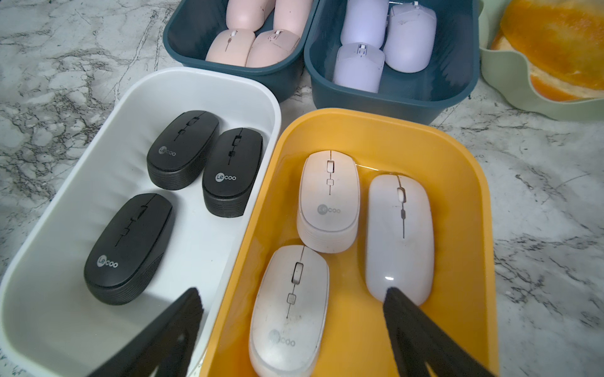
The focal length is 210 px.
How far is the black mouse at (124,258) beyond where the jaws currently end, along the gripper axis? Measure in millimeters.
Around 77 mm.
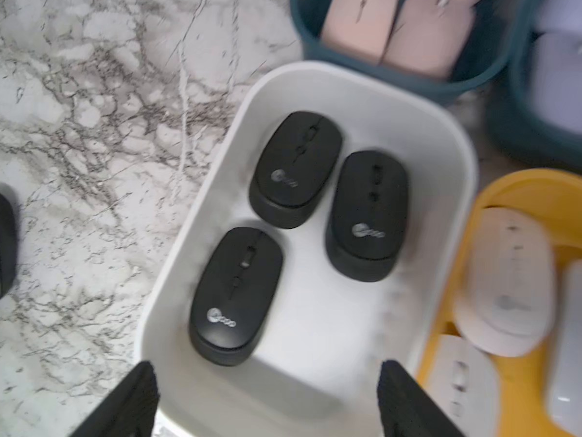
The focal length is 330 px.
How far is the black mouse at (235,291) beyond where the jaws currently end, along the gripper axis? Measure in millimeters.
Around 125 mm.
